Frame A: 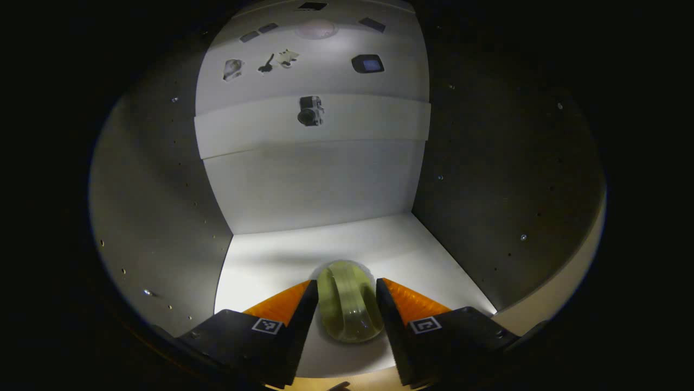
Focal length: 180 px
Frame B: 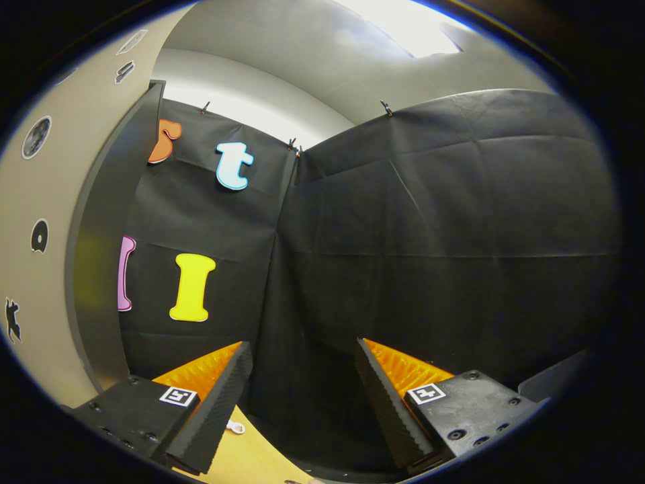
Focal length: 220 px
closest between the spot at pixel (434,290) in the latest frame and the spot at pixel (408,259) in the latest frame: spot at pixel (434,290) in the latest frame
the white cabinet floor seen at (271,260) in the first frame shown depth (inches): 10.1
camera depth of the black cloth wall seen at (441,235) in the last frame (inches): 20.6
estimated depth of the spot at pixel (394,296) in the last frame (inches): 22.5
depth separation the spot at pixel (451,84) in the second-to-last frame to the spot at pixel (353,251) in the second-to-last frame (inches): 4.6
